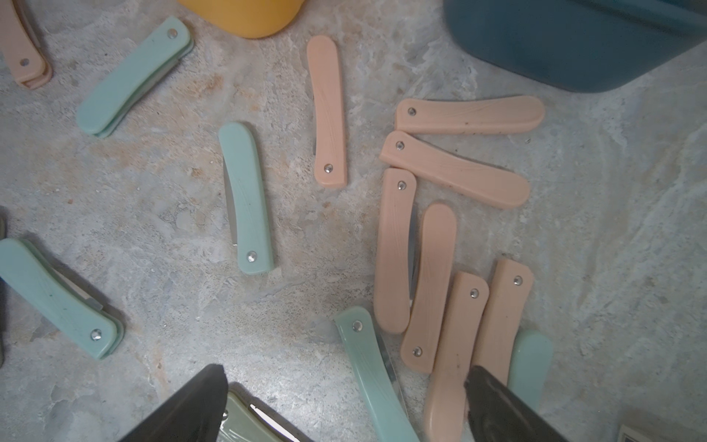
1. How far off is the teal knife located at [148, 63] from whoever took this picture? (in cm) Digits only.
17.8
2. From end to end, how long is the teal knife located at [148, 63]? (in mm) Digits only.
100
